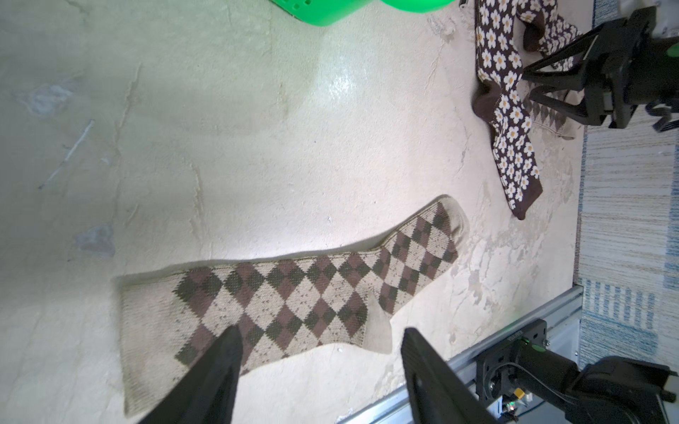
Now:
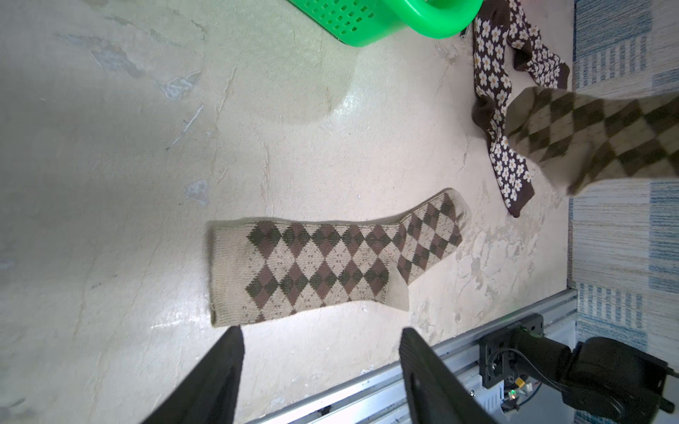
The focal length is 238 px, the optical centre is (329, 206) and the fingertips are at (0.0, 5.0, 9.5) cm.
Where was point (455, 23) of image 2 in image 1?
out of view
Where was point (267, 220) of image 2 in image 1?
[202, 266]
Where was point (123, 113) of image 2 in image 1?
out of view
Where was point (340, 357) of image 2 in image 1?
[310, 408]
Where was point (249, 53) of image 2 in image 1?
[161, 41]
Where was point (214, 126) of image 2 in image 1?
[113, 149]
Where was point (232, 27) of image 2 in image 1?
[131, 4]
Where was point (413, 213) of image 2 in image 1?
[400, 231]
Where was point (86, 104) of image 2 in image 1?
out of view
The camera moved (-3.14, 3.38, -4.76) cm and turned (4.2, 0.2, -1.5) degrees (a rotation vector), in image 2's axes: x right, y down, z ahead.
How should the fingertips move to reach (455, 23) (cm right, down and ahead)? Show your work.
Match in image 1: out of view, so can't triangulate
Depth ≈ 16.4 cm
Right of the camera ≈ 8.8 cm
Down from the camera ≈ -11.9 cm
Offset = (right, down, depth) - fingertips = (8.8, -11.9, 16.4) - (0.0, 5.0, 9.5) = (8.8, -16.9, 6.9) cm
Between the fingers? no
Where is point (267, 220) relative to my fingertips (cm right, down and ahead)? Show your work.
Match in image 1: (202, 266)
Lens distortion: small
With the camera's turn undone = (202, 266) rotated by (-4.2, -0.2, 1.5) degrees = (196, 282)
Shift in x = 196 - 267 = -71 px
Pixels from centre = 196 - 329 = -133 px
Depth = (focal length × move right - pixels from centre × move ahead) / shift = (238 × (-3.14) - (-133) × (-4.76)) / (-71) = (-747.32 - 633.08) / (-71) = -1380.4 / (-71) = 19.4 cm
Right of the camera = (x - centre x) × depth / focal length = (267 - 329) × 19.4 / 238 = -5.1 cm
Down from the camera = (y - centre y) × depth / focal length = (220 - 206) × 19.4 / 238 = 1.1 cm
Offset = (right, down, depth) - fingertips = (-5.1, 1.1, 19.4) - (0.0, 5.0, 9.5) = (-5.1, -3.9, 9.9) cm
Between the fingers? no
